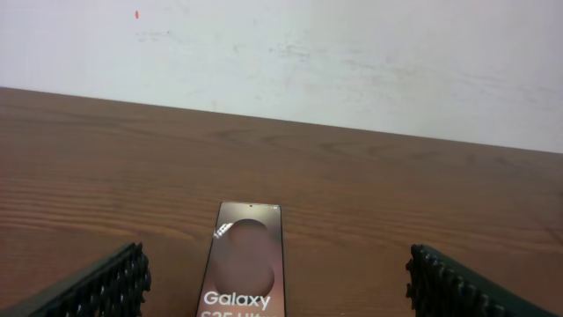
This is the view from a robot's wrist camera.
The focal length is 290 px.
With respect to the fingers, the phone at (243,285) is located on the left.
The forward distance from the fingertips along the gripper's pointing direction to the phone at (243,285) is 4.7 inches.
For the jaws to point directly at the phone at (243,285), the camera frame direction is down.
